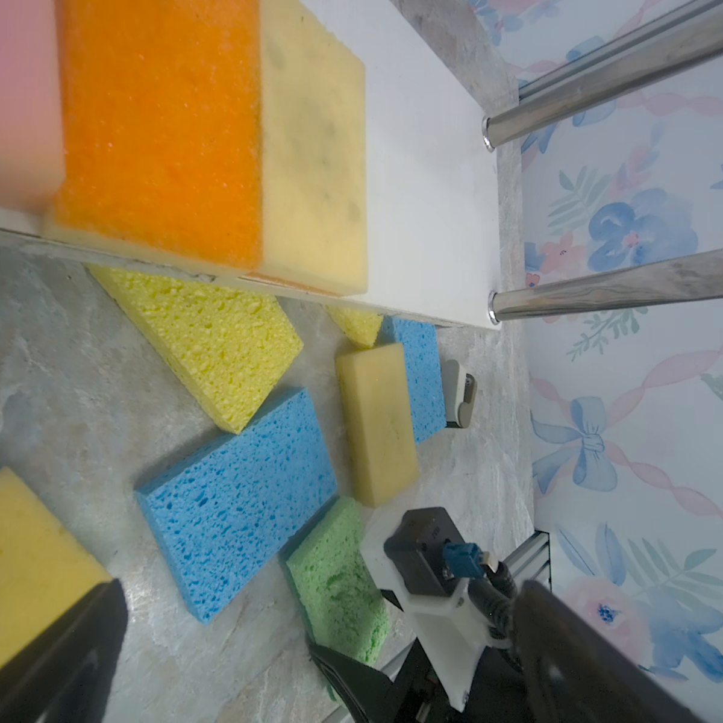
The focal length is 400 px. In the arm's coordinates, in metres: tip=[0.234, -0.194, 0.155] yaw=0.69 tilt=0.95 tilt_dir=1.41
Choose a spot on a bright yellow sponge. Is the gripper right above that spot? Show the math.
Bright yellow sponge: at (225, 337)
Spot straight below the gripper: (104, 503)
Offset right in the picture ~ 0.054 m
Offset up in the picture ~ 0.080 m
Picture right, in the arm's axes = (cos(yaw), sin(yaw)) = (cos(0.69), sin(0.69)) = (0.771, 0.637)
Picture up, in the arm's axes = (-sin(yaw), cos(yaw)) = (-0.637, 0.771)
Move = offset right * picture right + offset up * picture up = 0.054 * (0.771, 0.637) + 0.080 * (-0.637, 0.771) = (-0.009, 0.096) m
Goal = tip + move = (0.234, -0.194) + (-0.009, 0.096) = (0.225, -0.098) m
Length of the move = sqrt((-0.009)**2 + 0.096**2) = 0.096 m
Lined up (within 0.02 m)? 0.096 >= 0.02, so no
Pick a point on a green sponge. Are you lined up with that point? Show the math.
Green sponge: at (346, 613)
Spot straight below the gripper: (104, 503)
Offset right in the picture ~ 0.162 m
Offset up in the picture ~ -0.095 m
Picture right, in the arm's axes = (cos(yaw), sin(yaw)) = (cos(0.69), sin(0.69)) = (0.771, 0.637)
Picture up, in the arm's axes = (-sin(yaw), cos(yaw)) = (-0.637, 0.771)
Move = offset right * picture right + offset up * picture up = 0.162 * (0.771, 0.637) + (-0.095) * (-0.637, 0.771) = (0.185, 0.030) m
Goal = tip + move = (0.234, -0.194) + (0.185, 0.030) = (0.419, -0.164) m
Length of the move = sqrt(0.185**2 + 0.030**2) = 0.187 m
Lined up (within 0.02 m)? 0.187 >= 0.02, so no
